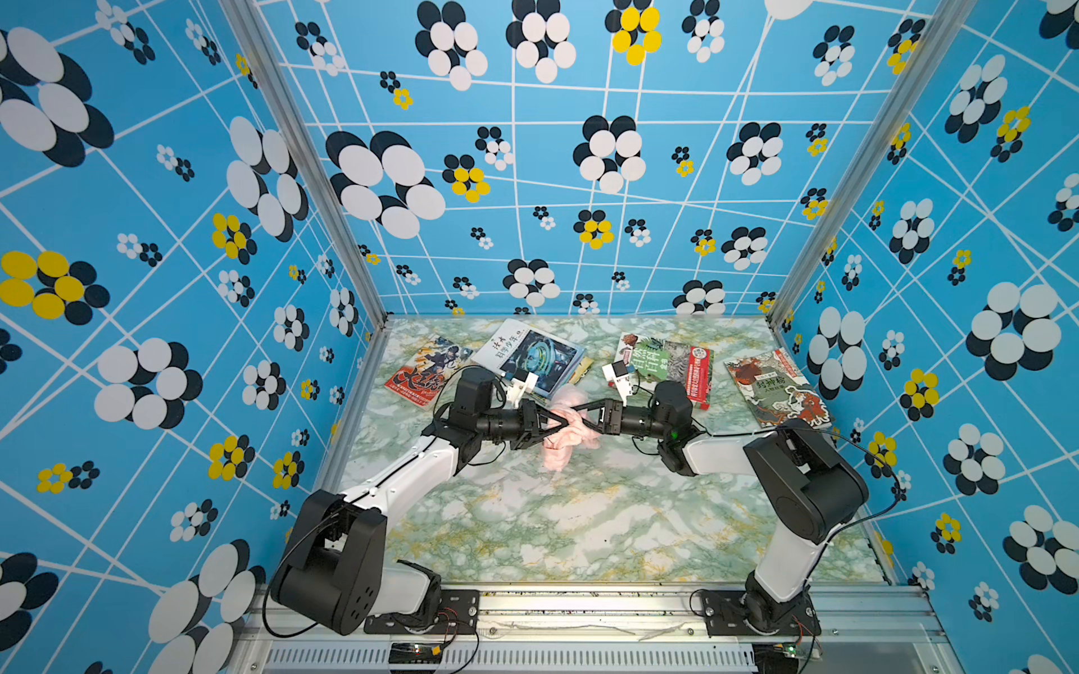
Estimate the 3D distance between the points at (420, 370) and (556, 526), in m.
0.527
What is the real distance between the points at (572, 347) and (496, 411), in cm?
44.2
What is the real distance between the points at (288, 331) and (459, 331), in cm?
43.8
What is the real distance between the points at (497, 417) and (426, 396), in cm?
38.6
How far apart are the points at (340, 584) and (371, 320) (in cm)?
93.7
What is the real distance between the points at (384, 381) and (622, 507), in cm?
67.0
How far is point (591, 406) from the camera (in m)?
0.770
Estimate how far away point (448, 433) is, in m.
0.641
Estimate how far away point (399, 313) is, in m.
1.260
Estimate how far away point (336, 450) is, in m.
1.014
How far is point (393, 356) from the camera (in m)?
1.137
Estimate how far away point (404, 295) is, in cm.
120.3
